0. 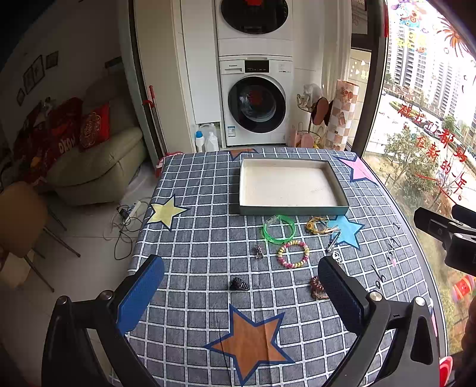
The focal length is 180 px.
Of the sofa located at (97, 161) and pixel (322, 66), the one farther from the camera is pixel (322, 66).
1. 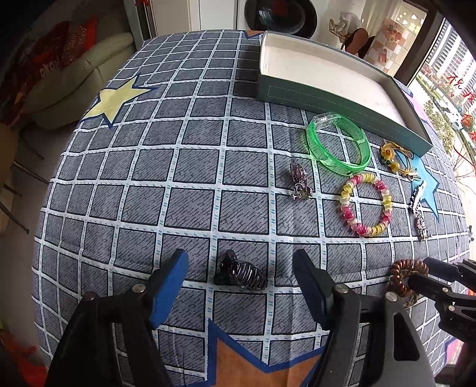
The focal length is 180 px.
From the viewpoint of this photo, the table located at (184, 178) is 15.0 cm away.
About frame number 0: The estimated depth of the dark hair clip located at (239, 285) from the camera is 32.0 cm.
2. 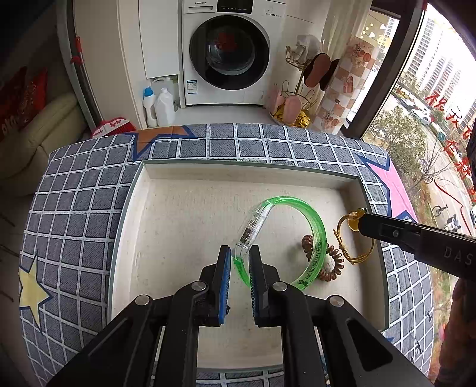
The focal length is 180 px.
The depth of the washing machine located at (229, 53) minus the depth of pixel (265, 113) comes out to -46.3 cm.
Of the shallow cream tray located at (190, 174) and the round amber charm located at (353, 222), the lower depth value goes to the round amber charm.
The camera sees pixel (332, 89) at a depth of 71.4 cm.
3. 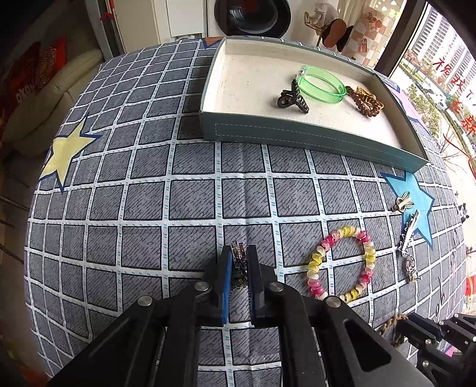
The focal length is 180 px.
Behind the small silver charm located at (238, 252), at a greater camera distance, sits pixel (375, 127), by 6.6 cm.
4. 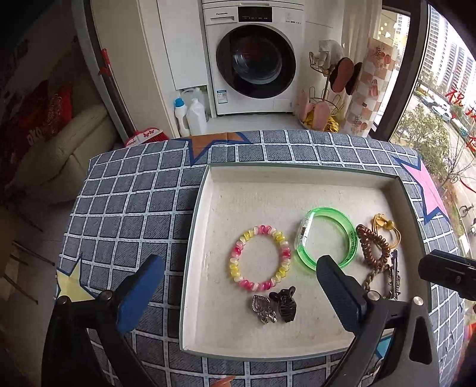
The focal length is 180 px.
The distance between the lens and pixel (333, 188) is 23.6 cm.
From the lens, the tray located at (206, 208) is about 21.8 cm away.
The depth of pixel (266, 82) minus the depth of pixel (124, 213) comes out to 68.9 cm.
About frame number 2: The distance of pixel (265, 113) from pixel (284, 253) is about 128.9 cm.
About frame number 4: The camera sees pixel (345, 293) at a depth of 6.8 cm.
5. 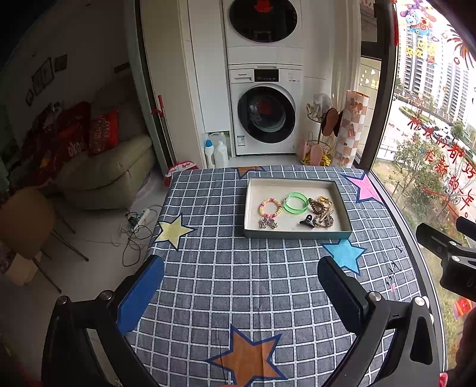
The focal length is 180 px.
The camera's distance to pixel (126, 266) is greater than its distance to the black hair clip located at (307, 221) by 53.5 cm.
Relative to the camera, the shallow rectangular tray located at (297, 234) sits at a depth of 43.7 cm.
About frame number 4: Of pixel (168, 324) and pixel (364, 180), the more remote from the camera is pixel (364, 180).
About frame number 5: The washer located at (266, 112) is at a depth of 132.0 cm.
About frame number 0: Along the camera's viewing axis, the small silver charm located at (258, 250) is 38.7 cm out.
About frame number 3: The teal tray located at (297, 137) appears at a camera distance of 15.1 cm.
